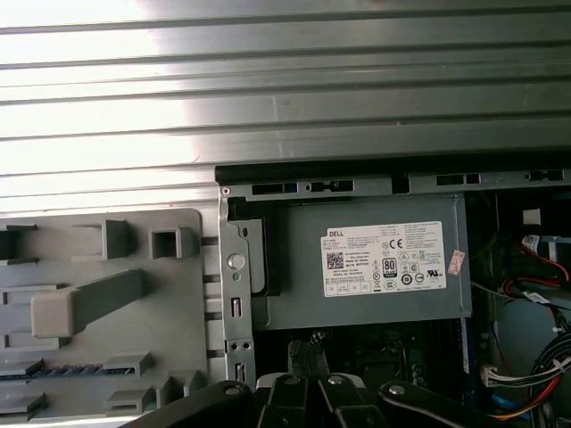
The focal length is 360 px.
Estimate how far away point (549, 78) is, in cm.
38.6
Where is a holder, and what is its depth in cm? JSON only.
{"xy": [116, 241], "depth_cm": 34.8}
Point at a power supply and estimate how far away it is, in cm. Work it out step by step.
Location: (375, 259)
Endpoints: (250, 266), (463, 255)
Span in pixels = √((463 − 250)² + (266 − 255)²) = 213 px
Physical span ≈ 13.4 cm
Distance from the camera = focal length × physical span ÷ span in pixels = 360 × 13.4 ÷ 213 = 22.6 cm
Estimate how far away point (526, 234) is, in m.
0.313
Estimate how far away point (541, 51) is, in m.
0.387
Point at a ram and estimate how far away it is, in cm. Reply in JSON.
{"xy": [67, 367], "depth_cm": 35.7}
